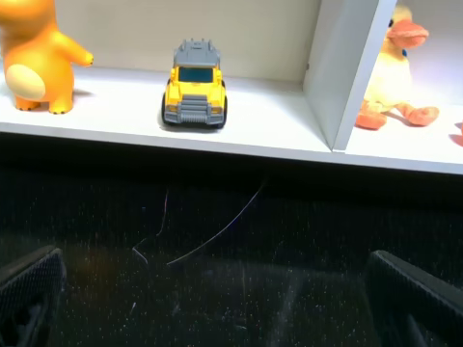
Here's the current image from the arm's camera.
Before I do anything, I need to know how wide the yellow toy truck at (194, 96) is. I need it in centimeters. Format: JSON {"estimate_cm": 5.3}
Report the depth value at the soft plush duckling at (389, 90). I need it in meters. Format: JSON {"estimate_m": 0.332}
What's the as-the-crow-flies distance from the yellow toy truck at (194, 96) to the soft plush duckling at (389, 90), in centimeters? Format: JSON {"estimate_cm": 21.4}
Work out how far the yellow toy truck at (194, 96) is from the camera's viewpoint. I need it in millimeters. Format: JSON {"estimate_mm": 286}
